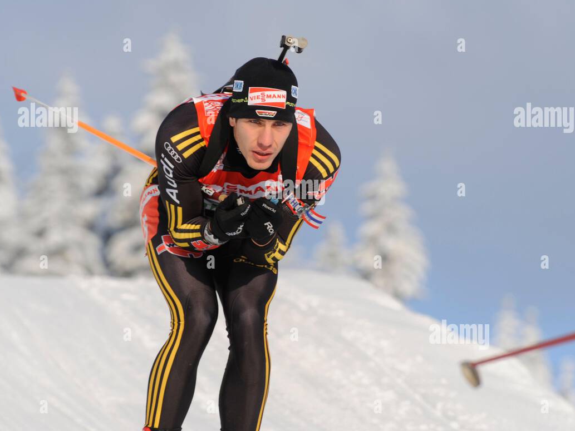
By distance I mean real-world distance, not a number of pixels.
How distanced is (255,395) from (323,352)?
5.14 meters

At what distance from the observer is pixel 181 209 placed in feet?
12.9

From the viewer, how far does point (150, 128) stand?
71.9 feet

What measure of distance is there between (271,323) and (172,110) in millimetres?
5588

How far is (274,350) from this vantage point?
29.3 feet

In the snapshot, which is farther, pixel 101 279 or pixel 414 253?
pixel 414 253

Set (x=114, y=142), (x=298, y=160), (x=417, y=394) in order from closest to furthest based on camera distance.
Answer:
1. (x=298, y=160)
2. (x=114, y=142)
3. (x=417, y=394)

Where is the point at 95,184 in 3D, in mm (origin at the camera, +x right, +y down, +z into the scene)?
(-5941, -947, 25354)

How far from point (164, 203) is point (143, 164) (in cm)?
1900

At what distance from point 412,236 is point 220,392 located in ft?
83.1

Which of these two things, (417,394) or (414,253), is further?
(414,253)

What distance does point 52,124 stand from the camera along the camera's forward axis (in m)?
23.1

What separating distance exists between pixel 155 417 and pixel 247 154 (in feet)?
4.34

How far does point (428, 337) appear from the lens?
10.0m

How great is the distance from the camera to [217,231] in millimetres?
3778

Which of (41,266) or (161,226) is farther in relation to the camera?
(41,266)

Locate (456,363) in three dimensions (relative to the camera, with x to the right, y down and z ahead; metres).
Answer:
(2.00, 1.76, 9.66)

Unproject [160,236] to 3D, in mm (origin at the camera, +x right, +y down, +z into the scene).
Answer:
(-652, 109, 4209)

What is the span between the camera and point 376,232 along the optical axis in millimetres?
28456

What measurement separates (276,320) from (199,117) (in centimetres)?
579

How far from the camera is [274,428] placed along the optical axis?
715cm

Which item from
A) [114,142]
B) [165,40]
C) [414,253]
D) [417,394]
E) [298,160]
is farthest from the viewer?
[414,253]

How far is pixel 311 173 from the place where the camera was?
4.05m
